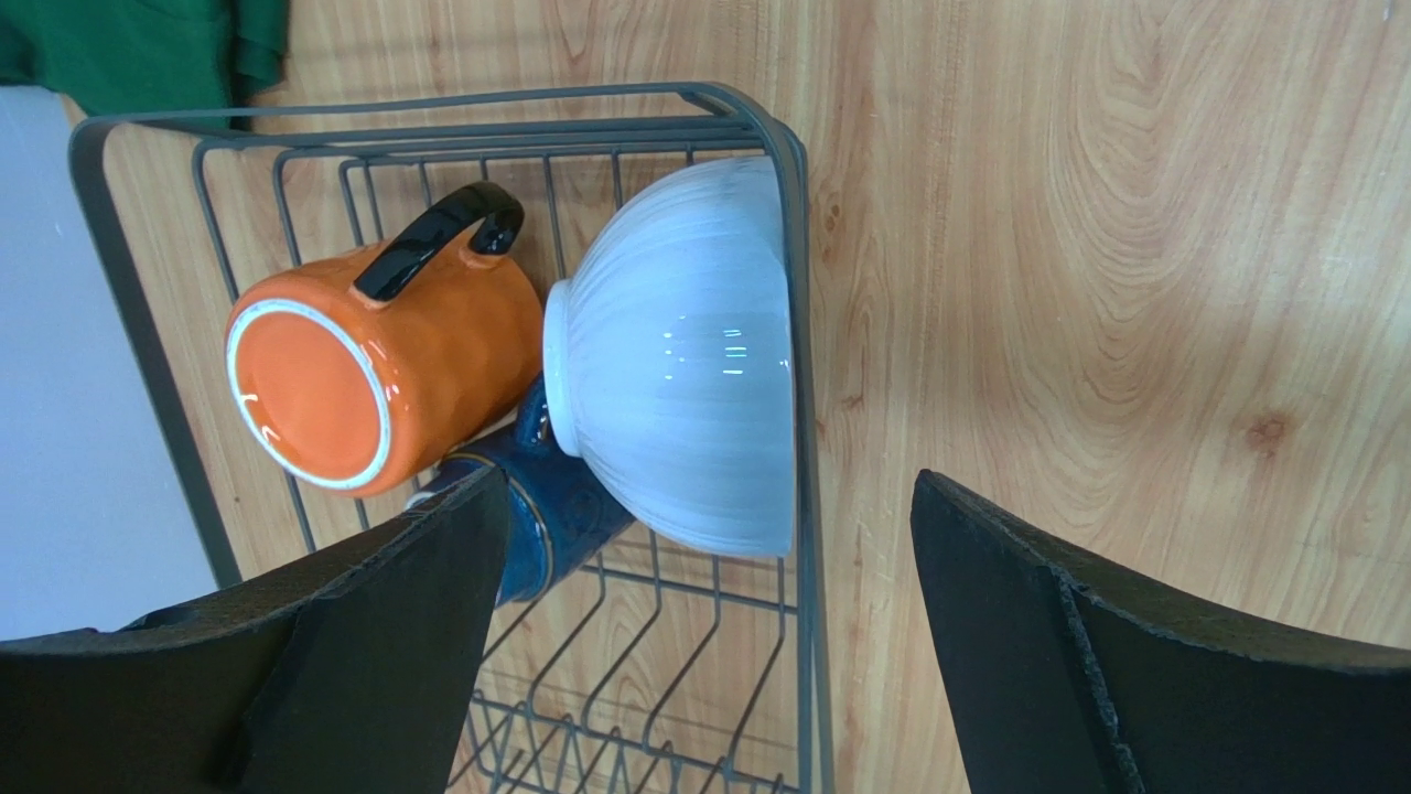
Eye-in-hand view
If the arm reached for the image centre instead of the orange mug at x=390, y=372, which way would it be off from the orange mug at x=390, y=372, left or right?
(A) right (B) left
A
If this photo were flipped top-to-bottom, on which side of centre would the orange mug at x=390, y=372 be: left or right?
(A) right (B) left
B
